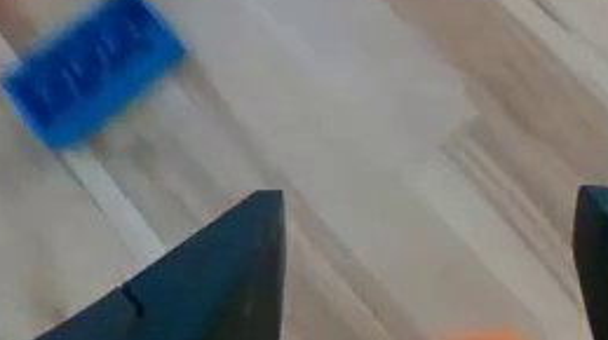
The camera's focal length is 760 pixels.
- Grasp planning: width of the block at pixel (95, 66) (millimetres)? A rough figure will do.
- 39 mm.
- real length of the block at pixel (95, 66) (millimetres)? A rough figure will do.
- 67 mm.
